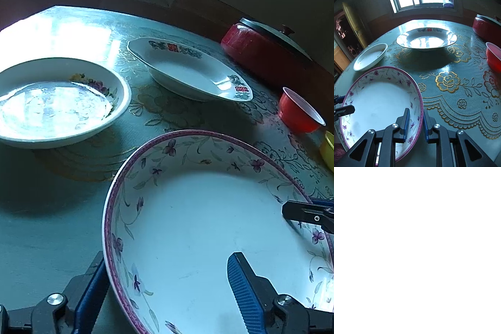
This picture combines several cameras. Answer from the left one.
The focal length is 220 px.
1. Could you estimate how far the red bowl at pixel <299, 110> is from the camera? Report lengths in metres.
0.358 metres
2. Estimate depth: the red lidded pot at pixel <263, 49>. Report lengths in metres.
0.523 metres
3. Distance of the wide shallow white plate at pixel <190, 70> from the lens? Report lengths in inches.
14.3 inches
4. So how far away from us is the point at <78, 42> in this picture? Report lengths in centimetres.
34.0 centimetres
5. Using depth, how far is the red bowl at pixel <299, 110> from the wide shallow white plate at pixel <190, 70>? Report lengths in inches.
8.4 inches
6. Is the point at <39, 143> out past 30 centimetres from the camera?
no
